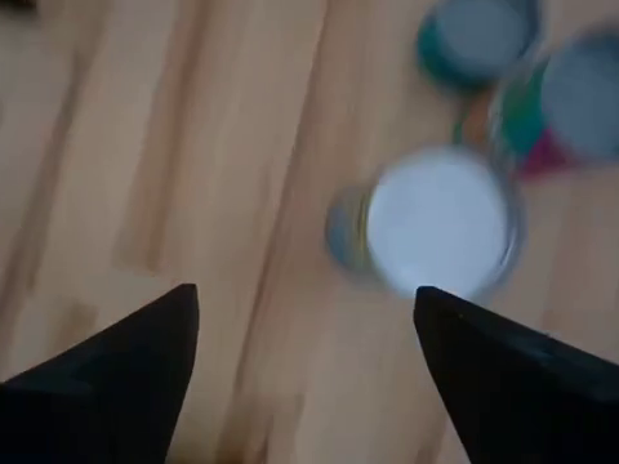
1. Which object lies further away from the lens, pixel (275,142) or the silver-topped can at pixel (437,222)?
Pixel (275,142).
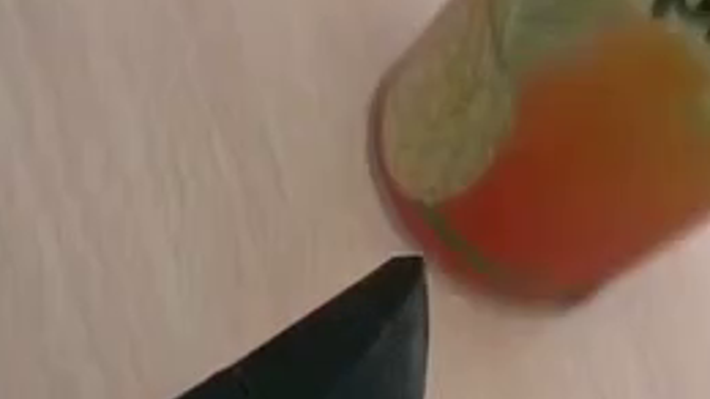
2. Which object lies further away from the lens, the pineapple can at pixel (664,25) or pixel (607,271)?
Pixel (607,271).
